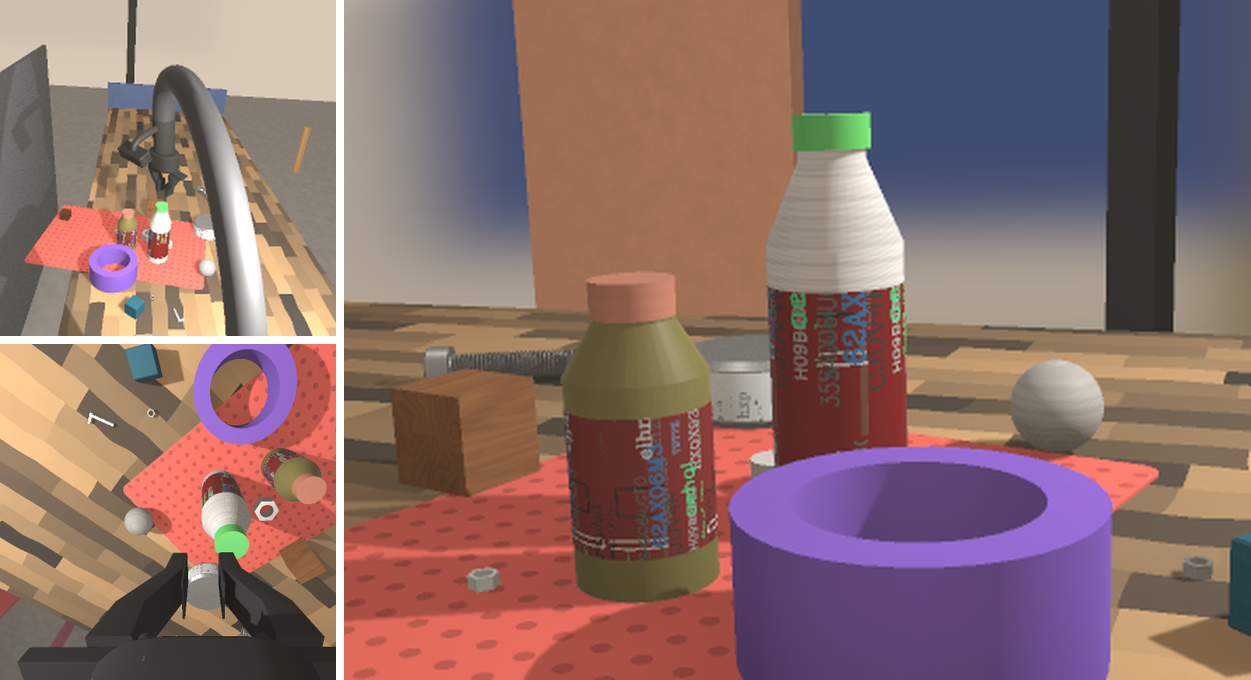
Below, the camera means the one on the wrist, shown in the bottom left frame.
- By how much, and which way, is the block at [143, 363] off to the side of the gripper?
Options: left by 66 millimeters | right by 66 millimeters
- left by 66 millimeters
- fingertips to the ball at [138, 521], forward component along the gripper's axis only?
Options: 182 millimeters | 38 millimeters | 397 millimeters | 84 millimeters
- 182 millimeters
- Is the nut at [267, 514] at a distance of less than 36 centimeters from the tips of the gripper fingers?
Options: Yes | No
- Yes
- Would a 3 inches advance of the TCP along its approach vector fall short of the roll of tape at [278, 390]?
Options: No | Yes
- Yes
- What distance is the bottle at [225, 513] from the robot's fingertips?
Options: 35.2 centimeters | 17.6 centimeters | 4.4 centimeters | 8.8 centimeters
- 8.8 centimeters
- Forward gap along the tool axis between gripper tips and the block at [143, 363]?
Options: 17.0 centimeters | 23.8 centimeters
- 17.0 centimeters
